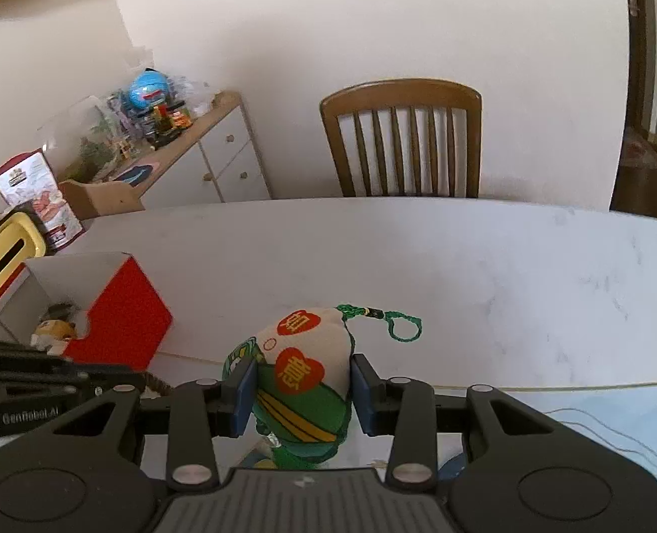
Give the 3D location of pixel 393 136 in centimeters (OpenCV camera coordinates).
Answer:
(19.5, -38.1, 104.3)

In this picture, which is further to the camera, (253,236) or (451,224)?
(253,236)

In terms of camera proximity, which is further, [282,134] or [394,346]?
[282,134]

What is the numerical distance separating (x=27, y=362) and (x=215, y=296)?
0.982 ft

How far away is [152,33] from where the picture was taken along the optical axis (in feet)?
3.32

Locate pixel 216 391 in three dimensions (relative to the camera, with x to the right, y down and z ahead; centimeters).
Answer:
(-3.0, 3.3, 9.3)

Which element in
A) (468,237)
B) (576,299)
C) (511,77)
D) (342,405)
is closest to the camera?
(342,405)

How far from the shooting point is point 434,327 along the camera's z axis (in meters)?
0.37

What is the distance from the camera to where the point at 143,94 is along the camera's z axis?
102.2 centimetres

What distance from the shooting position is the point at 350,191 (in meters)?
1.18

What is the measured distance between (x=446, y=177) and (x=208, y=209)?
0.75m

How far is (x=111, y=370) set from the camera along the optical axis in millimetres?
205

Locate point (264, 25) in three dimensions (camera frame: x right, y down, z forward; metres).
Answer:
(-0.183, -0.743, 0.968)

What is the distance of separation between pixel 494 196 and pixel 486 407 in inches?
50.28

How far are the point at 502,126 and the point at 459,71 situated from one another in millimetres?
223

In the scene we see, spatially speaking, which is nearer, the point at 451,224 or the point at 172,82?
the point at 451,224

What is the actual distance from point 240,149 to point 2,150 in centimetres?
74.4

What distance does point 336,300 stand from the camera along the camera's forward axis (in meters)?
0.42

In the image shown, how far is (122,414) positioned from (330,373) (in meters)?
0.08

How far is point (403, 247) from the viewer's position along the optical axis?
0.46 metres

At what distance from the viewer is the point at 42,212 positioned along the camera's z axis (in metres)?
0.62

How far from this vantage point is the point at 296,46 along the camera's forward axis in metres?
1.00

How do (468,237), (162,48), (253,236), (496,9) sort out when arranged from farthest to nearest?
(162,48) → (496,9) → (253,236) → (468,237)
